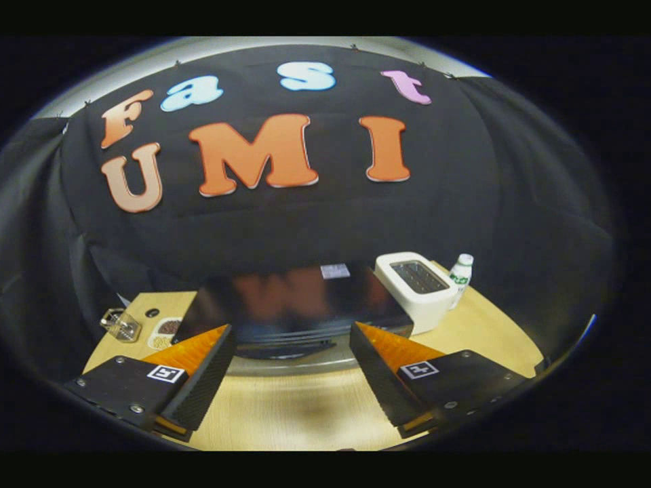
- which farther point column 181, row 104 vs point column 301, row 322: point column 181, row 104
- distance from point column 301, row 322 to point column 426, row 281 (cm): 31
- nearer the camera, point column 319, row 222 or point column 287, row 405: point column 287, row 405
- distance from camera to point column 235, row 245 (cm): 71
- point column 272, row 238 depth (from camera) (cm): 72
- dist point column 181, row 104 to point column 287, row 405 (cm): 98
